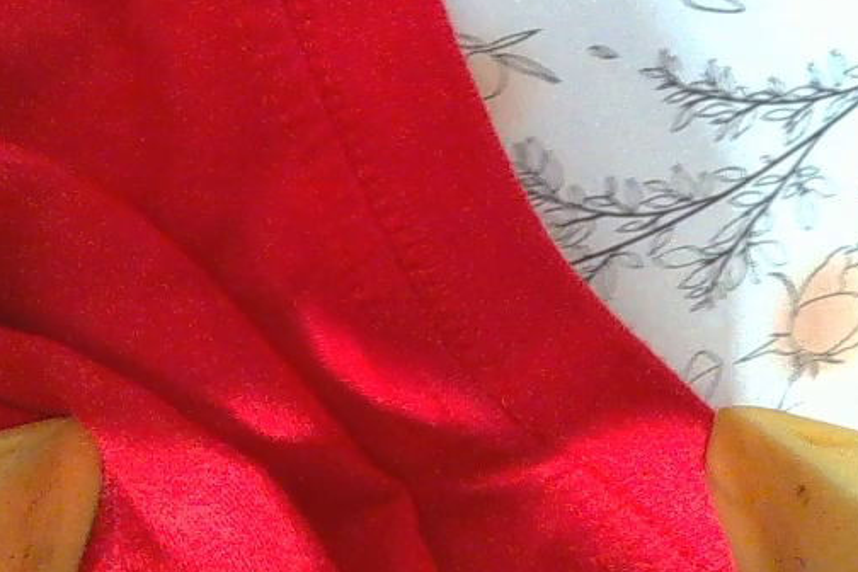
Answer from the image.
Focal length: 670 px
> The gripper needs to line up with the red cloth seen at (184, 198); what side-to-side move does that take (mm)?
left: 30 mm
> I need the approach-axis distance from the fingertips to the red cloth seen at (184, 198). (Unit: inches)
0.4 in
